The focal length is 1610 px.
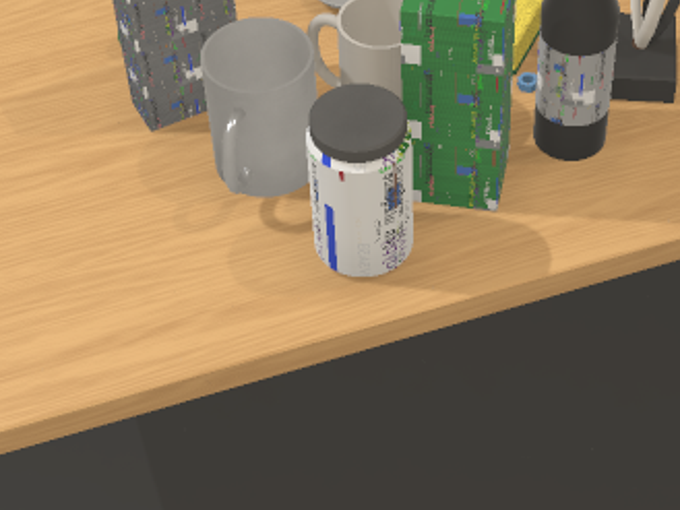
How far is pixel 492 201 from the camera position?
49.84 inches

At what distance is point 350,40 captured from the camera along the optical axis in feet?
4.087

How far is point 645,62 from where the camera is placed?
4.393ft

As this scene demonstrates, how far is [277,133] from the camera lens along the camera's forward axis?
1245 millimetres

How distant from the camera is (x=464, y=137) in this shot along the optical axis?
121.9cm

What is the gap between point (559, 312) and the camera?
2.169 metres

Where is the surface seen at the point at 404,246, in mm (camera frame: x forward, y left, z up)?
(1226, -49, 6)

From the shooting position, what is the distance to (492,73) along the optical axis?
45.80 inches

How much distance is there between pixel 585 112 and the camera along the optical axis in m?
1.267

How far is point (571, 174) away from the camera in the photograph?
1.298m
